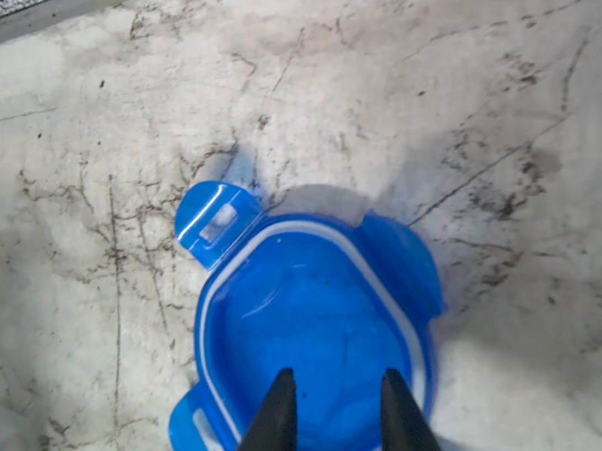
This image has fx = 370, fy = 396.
[request] For this image, determine the depth of pixel <476, 6>. Tell me briefly.
[reply] Measured from the camera, pixel <476, 6> is 3.7 inches away.
[request] I need to know which of pixel <18, 170> and pixel <333, 158> is farther from the camera. Answer in a sentence.
[reply] Looking at pixel <18, 170> and pixel <333, 158>, the one further back is pixel <18, 170>.
[request] Which one is more distant from the lens: pixel <52, 356> or pixel <310, 316>? Answer in a sentence.
[reply] Checking pixel <52, 356> against pixel <310, 316>, the farther from the camera turns out to be pixel <52, 356>.
[request] Compared with pixel <110, 429>, is pixel <1, 367> closer to the camera? Write 1 for yes and 0 for no.
[reply] 0
[request] What's the straight distance from pixel <1, 367> over to pixel <476, 6>? Tell me briefly.
[reply] The distance of pixel <1, 367> from pixel <476, 6> is about 11.0 inches.
